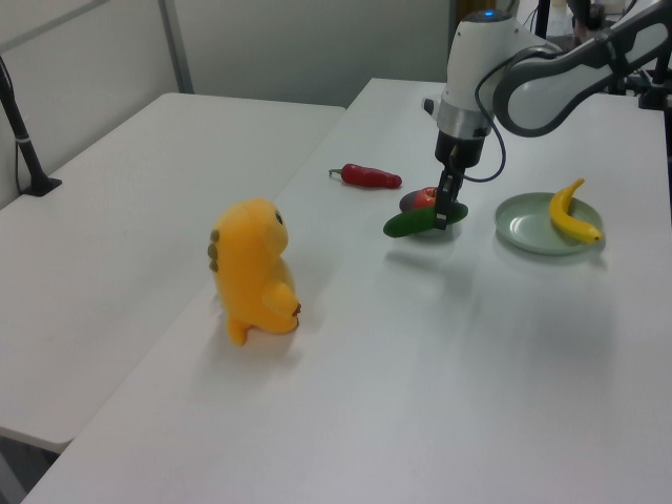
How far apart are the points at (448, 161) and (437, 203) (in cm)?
7.1
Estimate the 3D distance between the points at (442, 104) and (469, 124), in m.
0.054
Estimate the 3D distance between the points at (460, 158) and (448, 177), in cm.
4.0
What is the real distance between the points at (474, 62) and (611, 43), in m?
0.190
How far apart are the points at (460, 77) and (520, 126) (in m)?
0.132
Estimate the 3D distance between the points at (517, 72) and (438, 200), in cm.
25.8
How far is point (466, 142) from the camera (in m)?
1.010
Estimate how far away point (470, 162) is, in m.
1.028
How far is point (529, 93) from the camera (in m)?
0.842
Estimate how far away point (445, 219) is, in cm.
110.1
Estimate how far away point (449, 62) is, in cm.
95.6
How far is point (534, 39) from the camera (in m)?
0.918
